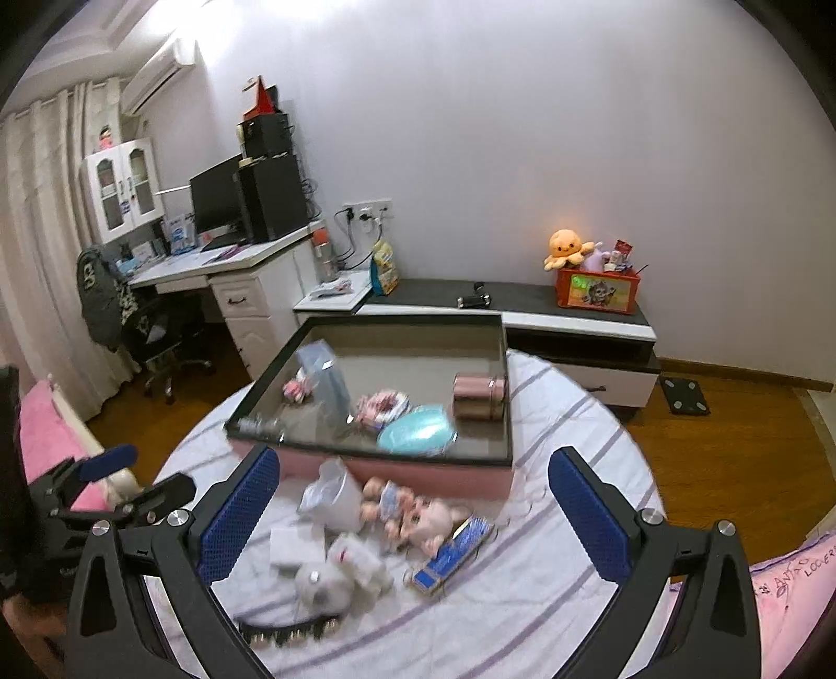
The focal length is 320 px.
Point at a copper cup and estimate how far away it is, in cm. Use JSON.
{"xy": [477, 395], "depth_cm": 31.7}
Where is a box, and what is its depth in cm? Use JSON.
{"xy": [611, 291], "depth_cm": 104.5}
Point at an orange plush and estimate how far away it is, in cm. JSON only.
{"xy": [567, 248], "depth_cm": 105.7}
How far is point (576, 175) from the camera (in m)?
1.028
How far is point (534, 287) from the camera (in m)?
1.321
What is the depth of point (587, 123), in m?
0.878
